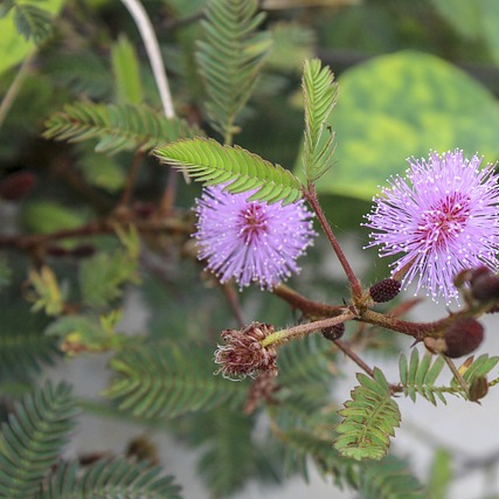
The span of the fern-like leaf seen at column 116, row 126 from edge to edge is 0.7 cm.
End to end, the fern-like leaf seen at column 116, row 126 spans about 2.2 cm.
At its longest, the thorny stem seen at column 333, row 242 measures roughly 1.5 cm.
